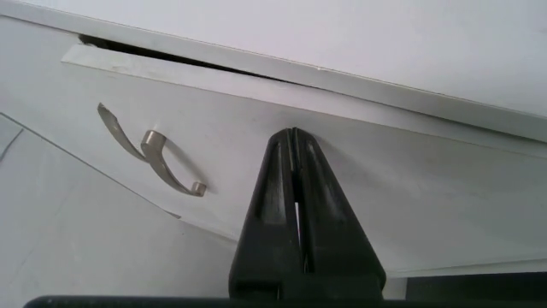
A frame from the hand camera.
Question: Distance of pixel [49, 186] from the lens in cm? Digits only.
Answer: 110.1

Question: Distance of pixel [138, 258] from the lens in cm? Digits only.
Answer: 91.6

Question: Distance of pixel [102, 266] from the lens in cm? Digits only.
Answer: 92.0

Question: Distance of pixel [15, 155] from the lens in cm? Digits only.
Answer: 120.1

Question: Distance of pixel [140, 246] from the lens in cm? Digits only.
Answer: 93.4

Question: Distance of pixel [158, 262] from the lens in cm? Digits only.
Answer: 90.4

